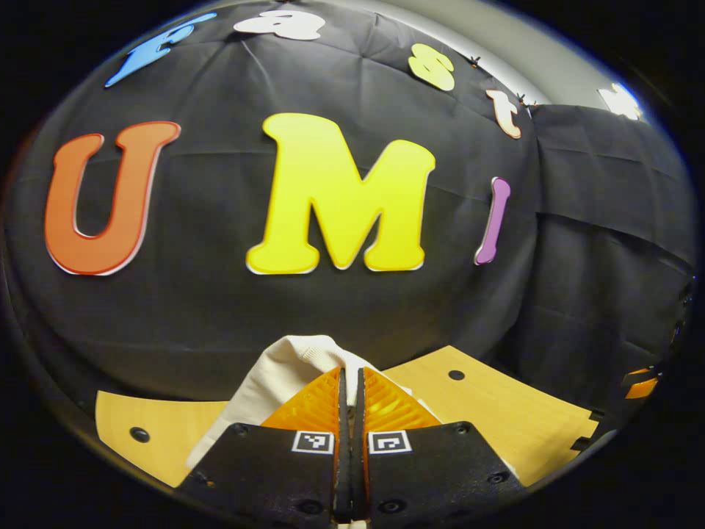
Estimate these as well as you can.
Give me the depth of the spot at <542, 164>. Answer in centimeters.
67.7 centimeters.
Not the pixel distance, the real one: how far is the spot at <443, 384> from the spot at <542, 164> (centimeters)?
Just about 104.7 centimeters.
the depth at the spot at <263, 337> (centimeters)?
About 37.2 centimeters from the camera.
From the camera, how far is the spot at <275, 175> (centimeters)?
I'd estimate 32.0 centimeters.
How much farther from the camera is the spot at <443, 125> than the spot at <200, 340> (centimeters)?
The spot at <443, 125> is 12.0 centimeters farther back.
